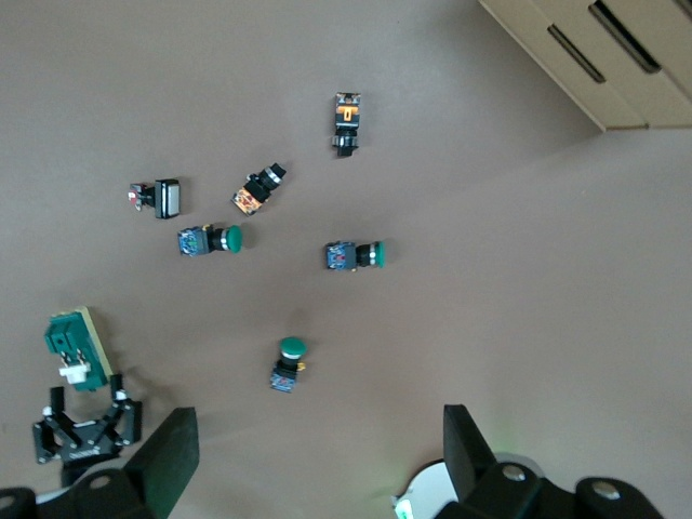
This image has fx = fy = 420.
What is the depth value of the switch seen at (74,346), in centimeters? Leave out the unit. 58.3
What is the depth value of point (199,397), in centimeters? Leave out the unit. 65.8
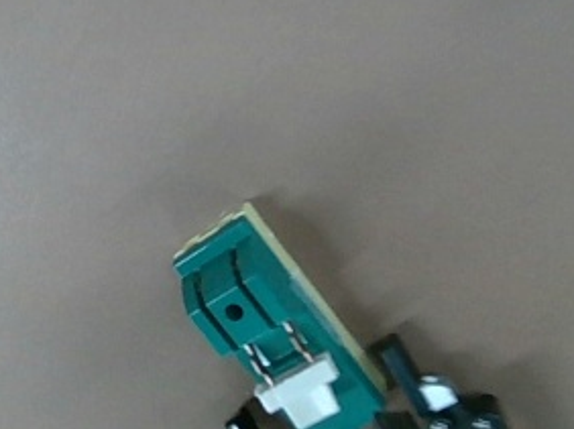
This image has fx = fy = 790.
What is the depth value of the switch seen at (271,332), in centimeters? Leave out the unit. 37.2
What is the depth value of point (507,417), in centimeters? Leave out the unit. 42.1
